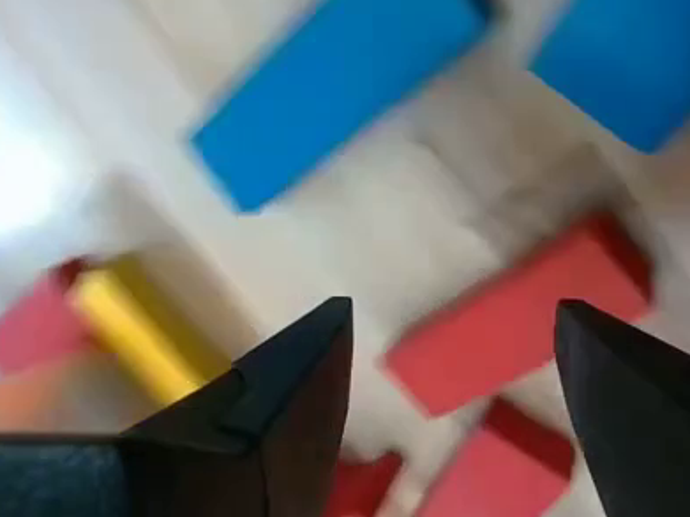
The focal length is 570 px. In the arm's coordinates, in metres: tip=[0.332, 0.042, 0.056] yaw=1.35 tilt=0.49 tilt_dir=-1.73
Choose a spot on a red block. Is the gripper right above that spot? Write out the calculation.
Red block: at (519, 316)
Going straight down, the gripper lands at: (530, 240)
Offset right in the picture ≈ 0.002 m
Offset up in the picture ≈ -0.016 m
Picture right, in the arm's axes = (cos(yaw), sin(yaw)) = (cos(1.35), sin(1.35)) = (0.219, 0.976)
Picture up, in the arm's axes = (-sin(yaw), cos(yaw)) = (-0.976, 0.219)
Move = offset right * picture right + offset up * picture up = 0.002 * (0.219, 0.976) + (-0.016) * (-0.976, 0.219) = (0.016, -0.002) m
New position = tip + move = (0.332, 0.042) + (0.016, -0.002) = (0.348, 0.040) m
Distance to move = sqrt(0.016^2 + (-0.002)^2) = 0.016 m
Lined up (within 0.02 m)? 0.016 < 0.02, so yes
